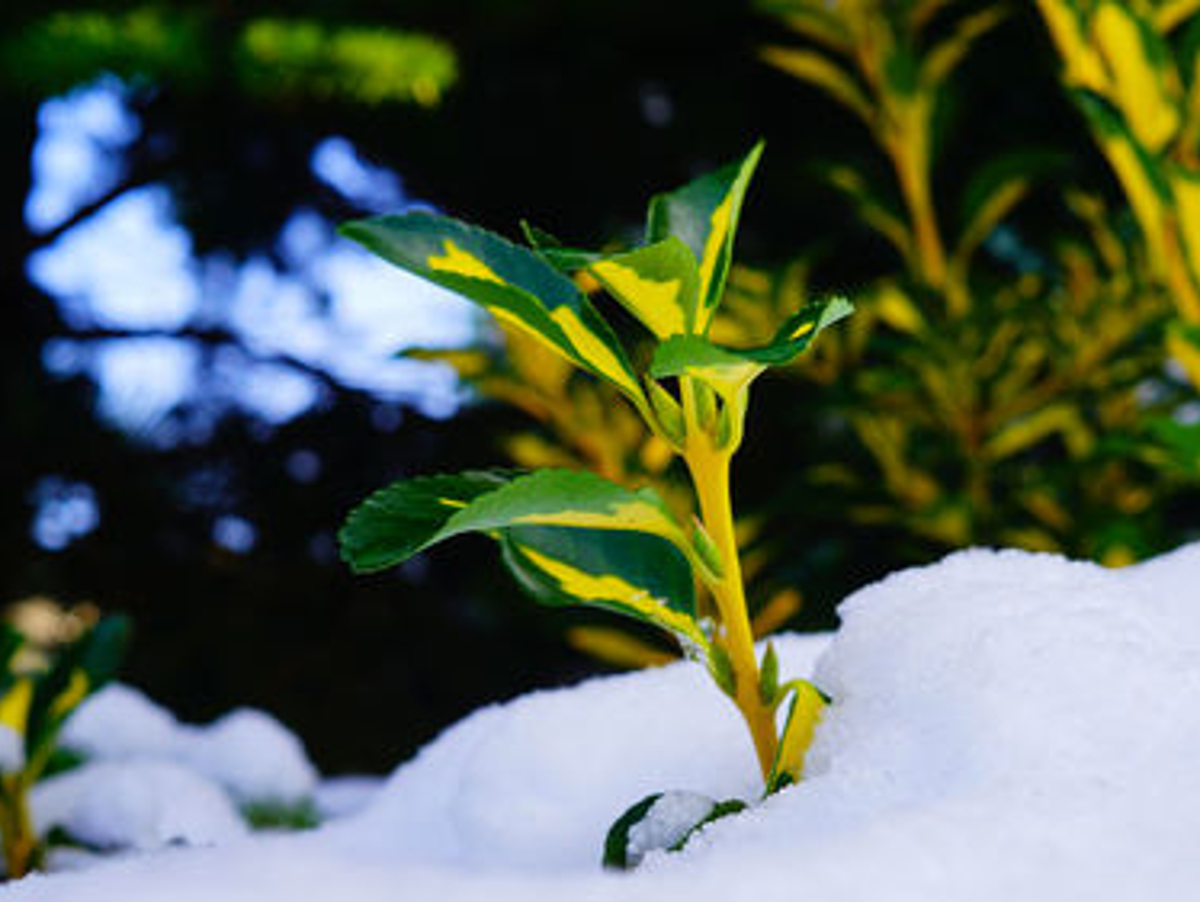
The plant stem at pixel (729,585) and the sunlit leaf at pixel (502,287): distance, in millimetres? It's about 65 millimetres.
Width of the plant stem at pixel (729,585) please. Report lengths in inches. Looks like 0.2 inches.
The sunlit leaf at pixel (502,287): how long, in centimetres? Roughly 5.6 centimetres.
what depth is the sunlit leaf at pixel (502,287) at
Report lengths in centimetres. 27.7 centimetres.
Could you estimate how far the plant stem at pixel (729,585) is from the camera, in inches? About 11.1 inches from the camera.
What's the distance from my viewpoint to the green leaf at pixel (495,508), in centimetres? Roughly 25.4 centimetres from the viewpoint.
